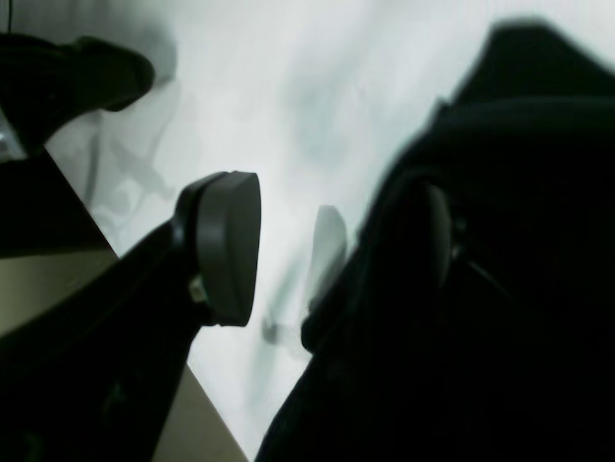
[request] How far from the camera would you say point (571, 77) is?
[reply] Roughly 12.9 centimetres.
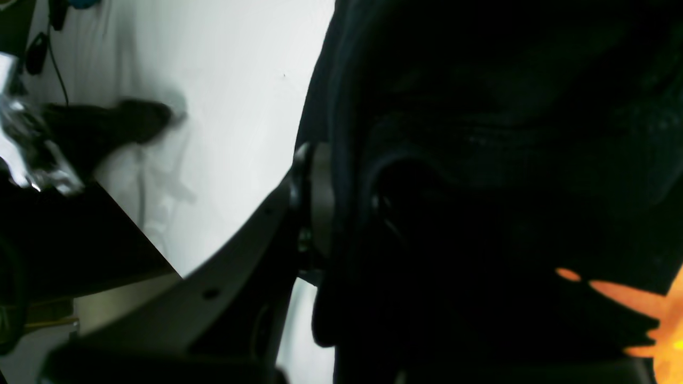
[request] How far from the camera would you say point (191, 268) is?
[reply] Roughly 31.8 centimetres.
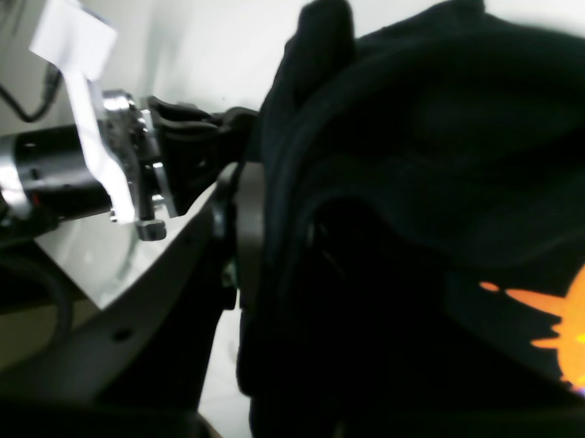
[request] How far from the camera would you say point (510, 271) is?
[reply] Roughly 16.6 centimetres.
